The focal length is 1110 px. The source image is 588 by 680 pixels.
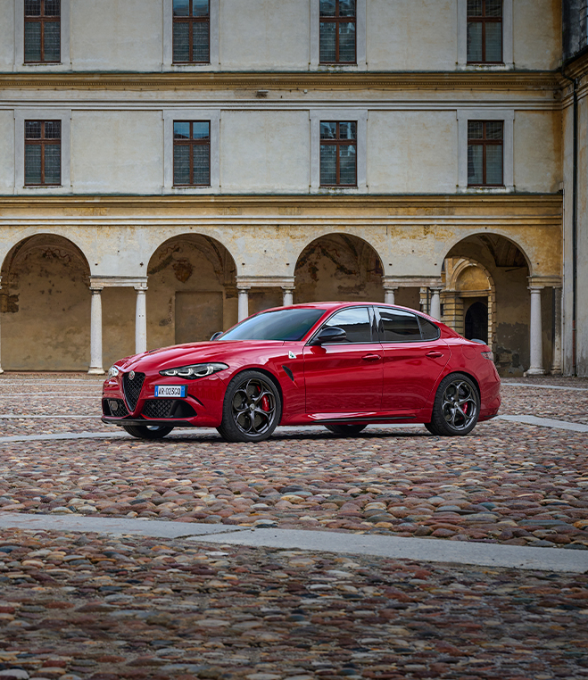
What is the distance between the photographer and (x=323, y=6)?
35.5m

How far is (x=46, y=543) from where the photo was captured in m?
5.67

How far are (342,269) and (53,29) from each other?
43.7 ft

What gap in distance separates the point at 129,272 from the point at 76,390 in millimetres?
10192

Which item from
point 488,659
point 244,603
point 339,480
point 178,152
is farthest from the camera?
point 178,152

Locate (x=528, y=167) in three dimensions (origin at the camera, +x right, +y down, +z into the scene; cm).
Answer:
(747, -550, 3541)

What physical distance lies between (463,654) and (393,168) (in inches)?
1272

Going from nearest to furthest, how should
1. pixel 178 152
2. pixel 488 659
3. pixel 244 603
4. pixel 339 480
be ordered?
pixel 488 659
pixel 244 603
pixel 339 480
pixel 178 152

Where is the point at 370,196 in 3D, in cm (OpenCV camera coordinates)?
(240, -449, 3485)

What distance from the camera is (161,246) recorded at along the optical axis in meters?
39.6

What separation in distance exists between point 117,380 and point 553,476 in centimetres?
518

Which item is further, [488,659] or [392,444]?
[392,444]

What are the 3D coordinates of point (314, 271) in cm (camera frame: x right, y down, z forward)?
(76, -254, 4144)

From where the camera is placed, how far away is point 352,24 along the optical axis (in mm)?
35445

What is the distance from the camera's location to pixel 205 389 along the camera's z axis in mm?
11322

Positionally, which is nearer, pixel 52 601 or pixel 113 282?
pixel 52 601

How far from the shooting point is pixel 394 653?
11.9 ft

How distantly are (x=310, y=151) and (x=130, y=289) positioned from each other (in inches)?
338

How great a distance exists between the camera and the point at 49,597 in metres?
4.45

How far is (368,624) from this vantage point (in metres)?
4.01

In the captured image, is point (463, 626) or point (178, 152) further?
point (178, 152)

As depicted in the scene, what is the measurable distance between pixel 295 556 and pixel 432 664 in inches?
74.3

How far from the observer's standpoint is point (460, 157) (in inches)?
1392
